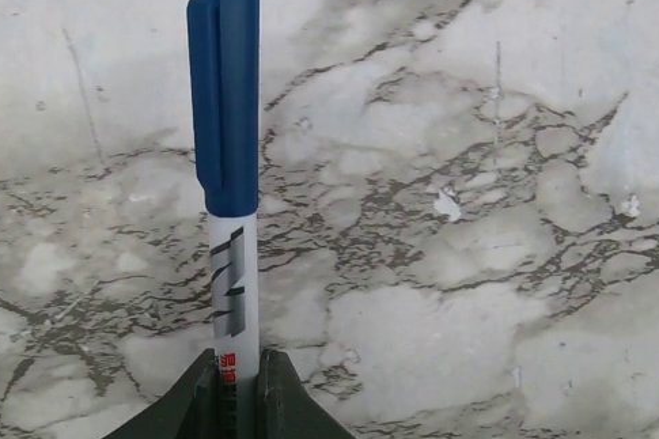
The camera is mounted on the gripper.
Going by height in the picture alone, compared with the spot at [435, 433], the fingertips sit higher.
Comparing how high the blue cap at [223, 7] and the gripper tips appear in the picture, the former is higher.
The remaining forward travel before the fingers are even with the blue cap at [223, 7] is 0.6 in.
